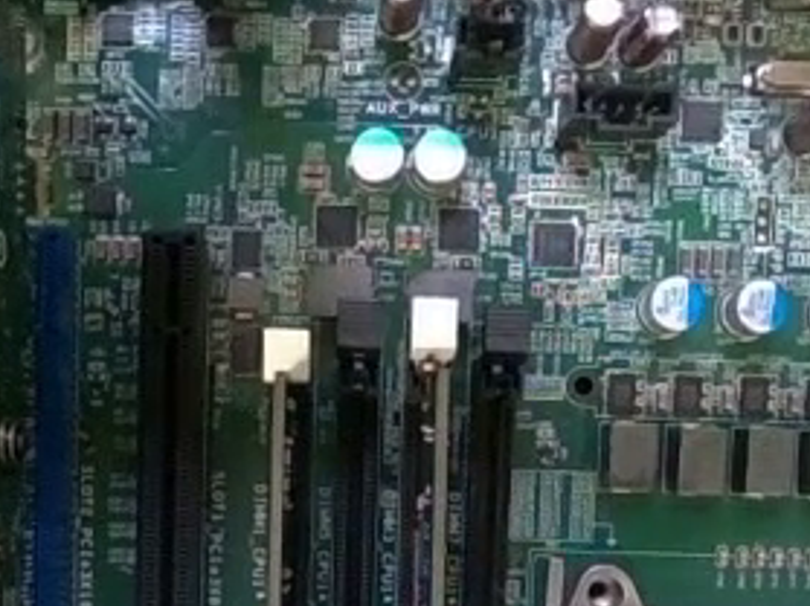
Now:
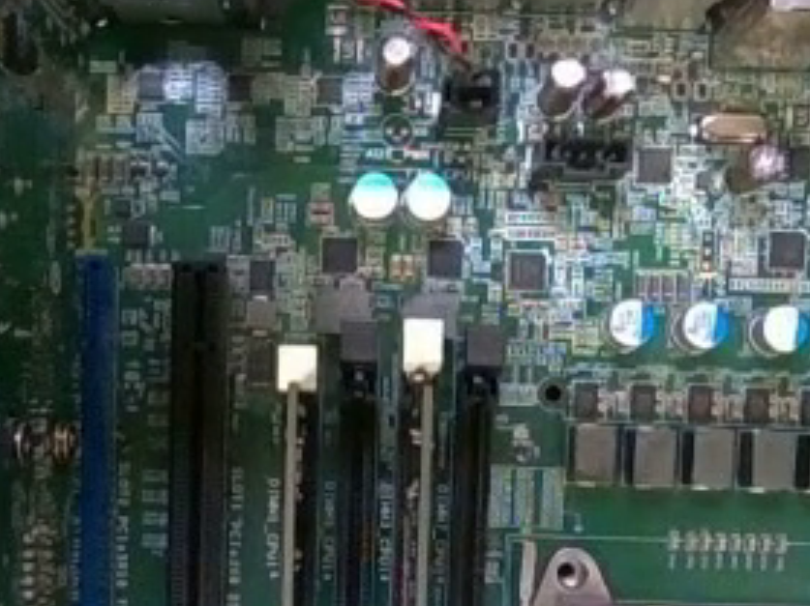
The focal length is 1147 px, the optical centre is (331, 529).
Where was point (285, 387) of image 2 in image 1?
[272, 377]
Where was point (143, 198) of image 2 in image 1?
[109, 160]
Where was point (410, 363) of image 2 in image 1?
[419, 350]
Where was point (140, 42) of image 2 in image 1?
out of view
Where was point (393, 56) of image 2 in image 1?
out of view
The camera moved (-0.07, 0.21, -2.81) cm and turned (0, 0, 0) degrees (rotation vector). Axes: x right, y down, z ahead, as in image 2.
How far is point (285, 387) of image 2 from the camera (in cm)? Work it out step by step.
Match in image 1: (272, 377)
Lens distortion: small
Without the rotation = (272, 377) rotated by (0, 0, 0) degrees = (272, 377)
Disparity in x = 272 − 285 = -13 px
Pixels from centre = 272 − 331 = -59 px
Depth = (focal length × move right − pixels from centre × move ahead) / disparity = (1147 × (-0.07) − (-59) × (-2.81)) / (-13) = (-80.29 − 165.79) / (-13) = -246.08 / (-13) = 18.9 cm
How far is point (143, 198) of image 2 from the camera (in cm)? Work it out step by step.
Match in image 1: (109, 160)
Lens distortion: small
Without the rotation = (109, 160) rotated by (0, 0, 0) degrees = (109, 160)
Disparity in y = 160 − 198 = -38 px
Pixels from centre = 160 − 529 = -369 px
Depth = (focal length × move down − pixels from centre × move ahead) / disparity = (1147 × 0.21 − (-369) × (-2.81)) / (-38) = (240.87 − 1036.89) / (-38) = -796.02 / (-38) = 20.9 cm
